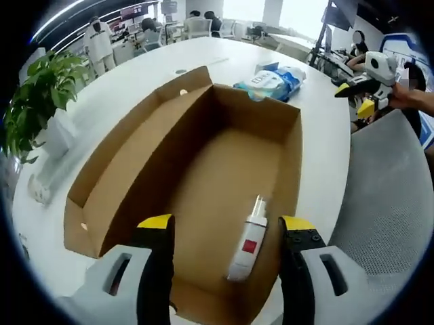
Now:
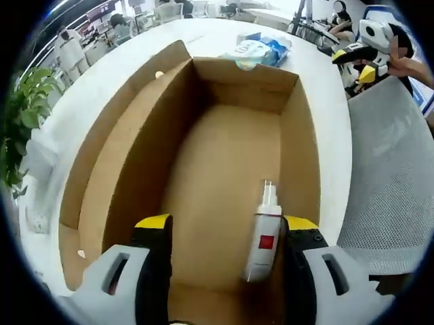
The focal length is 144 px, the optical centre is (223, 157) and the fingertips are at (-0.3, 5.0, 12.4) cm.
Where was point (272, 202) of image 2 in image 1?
[260, 214]
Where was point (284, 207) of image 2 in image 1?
[269, 220]
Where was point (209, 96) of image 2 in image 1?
[223, 118]
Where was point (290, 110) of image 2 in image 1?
[289, 141]
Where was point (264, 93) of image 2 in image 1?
[270, 123]
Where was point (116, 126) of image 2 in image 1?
[139, 129]
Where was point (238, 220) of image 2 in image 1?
[229, 226]
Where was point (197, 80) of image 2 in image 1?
[215, 104]
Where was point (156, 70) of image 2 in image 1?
[181, 88]
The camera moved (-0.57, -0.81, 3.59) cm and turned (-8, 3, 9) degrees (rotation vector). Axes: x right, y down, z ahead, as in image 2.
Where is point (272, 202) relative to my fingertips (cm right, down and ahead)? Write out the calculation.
Same point in image 1: (260, 214)
Lens distortion: small
Without the rotation = (260, 214) rotated by (8, -3, -9) degrees = (257, 186)
Shift in y = 186 − 202 = -16 px
Pixels from centre = 186 − 157 = 29 px
Depth = (focal length × move down − pixels from centre × move ahead) ÷ shift = (144 × (-0.81) − 29 × 3.59) ÷ (-16) = (-116.64 − 104.11) ÷ (-16) = -220.75 ÷ (-16) = 13.8 cm
Right of the camera ≈ 5.1 cm
Down from the camera ≈ 4.6 cm
Offset = (right, down, depth) − fingertips = (5.1, 4.6, 13.8) − (-0.3, 5.0, 12.4) = (5.4, -0.4, 1.4) cm
Between the fingers? no
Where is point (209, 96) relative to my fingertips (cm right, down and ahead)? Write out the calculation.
Same point in image 1: (223, 118)
Lens distortion: small
Without the rotation = (223, 118) rotated by (8, -3, -9) degrees = (207, 96)
Shift in x = 207 − 209 = -2 px, too small to triangulate
Depth ≈ 22.0 cm
Right of the camera ≈ -2.3 cm
Down from the camera ≈ -10.0 cm
Offset = (right, down, depth) − fingertips = (-2.3, -10.0, 22.0) − (-0.3, 5.0, 12.4) = (-2.0, -15.0, 9.6) cm
Between the fingers? no
